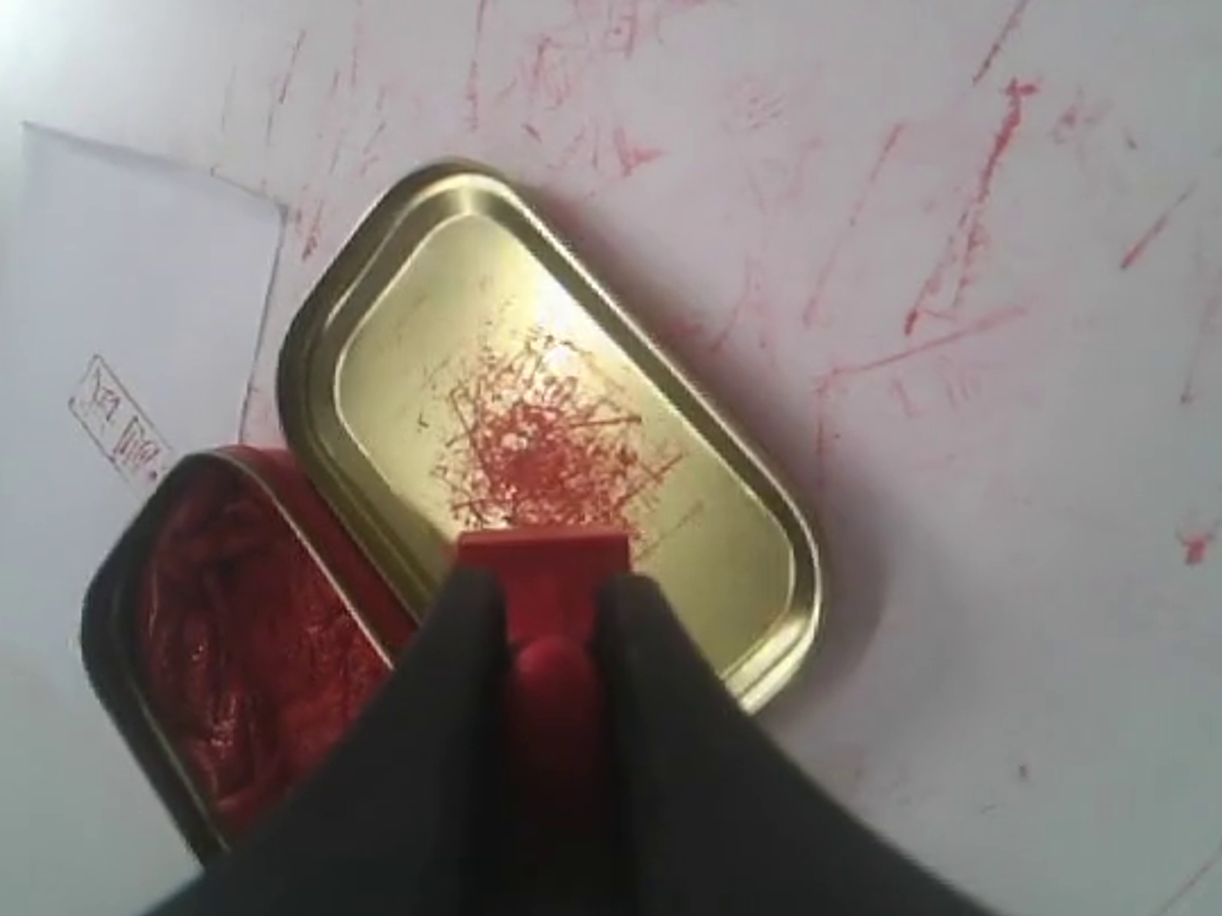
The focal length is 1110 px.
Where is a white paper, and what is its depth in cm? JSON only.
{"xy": [119, 368], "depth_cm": 30.2}
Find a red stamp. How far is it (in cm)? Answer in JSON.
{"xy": [542, 577], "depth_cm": 11.6}
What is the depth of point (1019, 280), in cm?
19.3
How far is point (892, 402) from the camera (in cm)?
20.3
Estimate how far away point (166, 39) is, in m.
0.287
